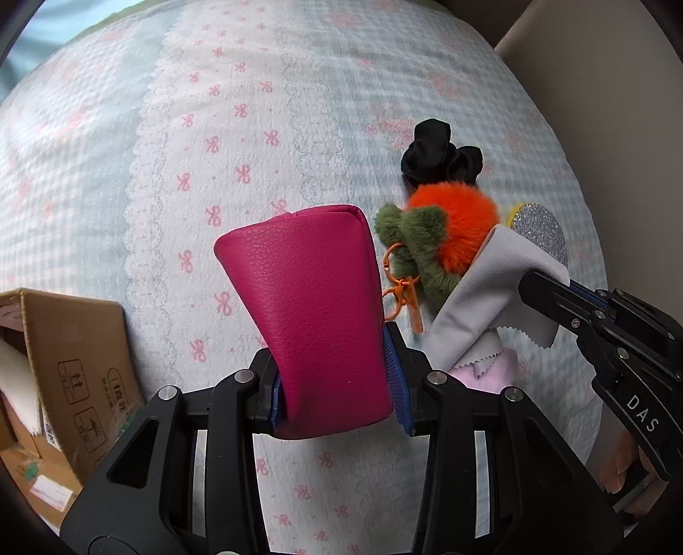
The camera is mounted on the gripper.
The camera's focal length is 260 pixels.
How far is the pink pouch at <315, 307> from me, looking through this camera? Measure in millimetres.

86mm

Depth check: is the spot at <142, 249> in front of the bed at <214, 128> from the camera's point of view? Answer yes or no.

yes

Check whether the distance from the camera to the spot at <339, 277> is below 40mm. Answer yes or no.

no

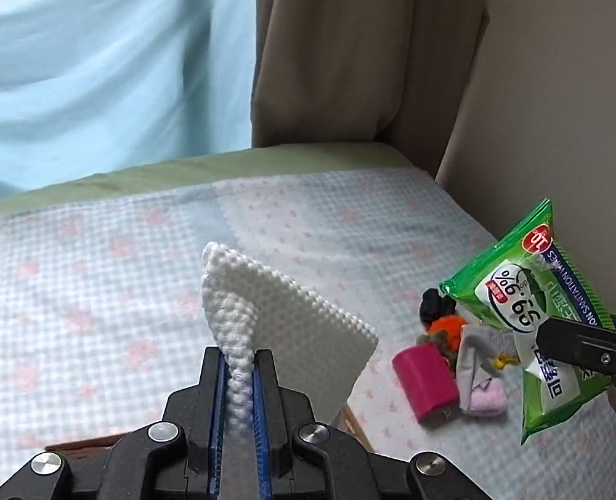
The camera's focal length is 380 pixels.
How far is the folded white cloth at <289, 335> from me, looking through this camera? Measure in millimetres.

137mm

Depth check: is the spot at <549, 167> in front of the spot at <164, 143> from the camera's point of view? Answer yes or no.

yes

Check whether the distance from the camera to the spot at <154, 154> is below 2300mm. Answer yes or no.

yes

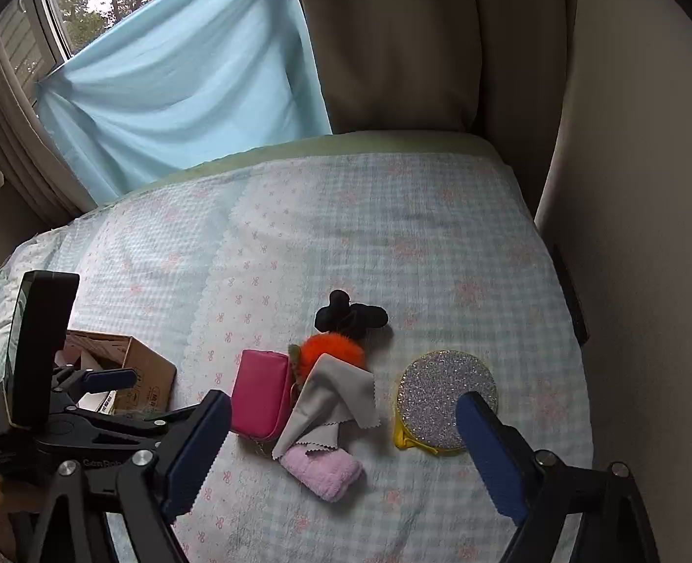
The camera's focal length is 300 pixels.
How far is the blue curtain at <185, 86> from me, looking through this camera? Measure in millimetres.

730mm

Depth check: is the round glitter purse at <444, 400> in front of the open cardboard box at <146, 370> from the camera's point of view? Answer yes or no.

yes

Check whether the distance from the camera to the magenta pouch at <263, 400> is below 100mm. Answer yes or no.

no

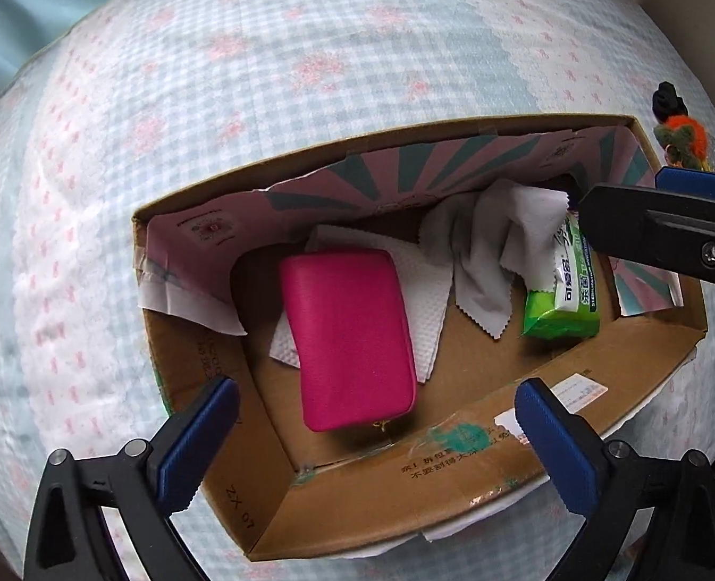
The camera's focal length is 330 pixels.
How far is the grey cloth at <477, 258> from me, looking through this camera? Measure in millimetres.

206mm

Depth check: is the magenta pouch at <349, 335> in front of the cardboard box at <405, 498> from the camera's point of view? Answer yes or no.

no

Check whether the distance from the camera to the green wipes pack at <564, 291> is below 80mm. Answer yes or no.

no

